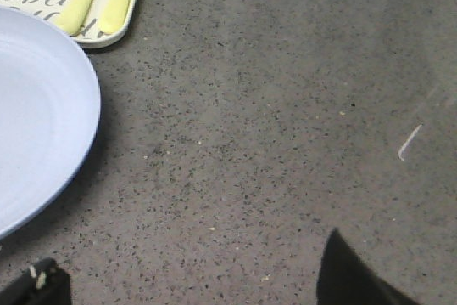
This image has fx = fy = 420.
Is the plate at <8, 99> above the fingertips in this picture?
Yes.
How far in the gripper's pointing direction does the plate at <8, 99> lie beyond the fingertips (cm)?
22.1 cm more.
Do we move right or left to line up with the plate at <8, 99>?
Left, no doubt.
